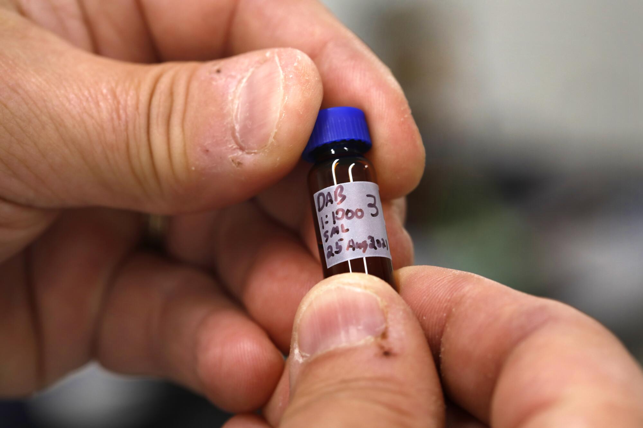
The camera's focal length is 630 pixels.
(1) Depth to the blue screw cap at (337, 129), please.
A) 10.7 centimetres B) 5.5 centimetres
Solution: A
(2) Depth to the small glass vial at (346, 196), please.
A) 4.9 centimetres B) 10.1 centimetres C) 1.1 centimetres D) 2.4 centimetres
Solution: B
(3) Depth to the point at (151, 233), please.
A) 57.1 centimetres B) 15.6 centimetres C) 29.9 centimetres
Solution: B
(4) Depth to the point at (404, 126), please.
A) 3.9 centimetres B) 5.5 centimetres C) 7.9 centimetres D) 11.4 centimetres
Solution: D
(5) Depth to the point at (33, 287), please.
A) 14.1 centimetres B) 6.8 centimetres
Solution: A
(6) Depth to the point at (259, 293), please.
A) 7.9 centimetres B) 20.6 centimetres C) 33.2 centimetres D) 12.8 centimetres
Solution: D
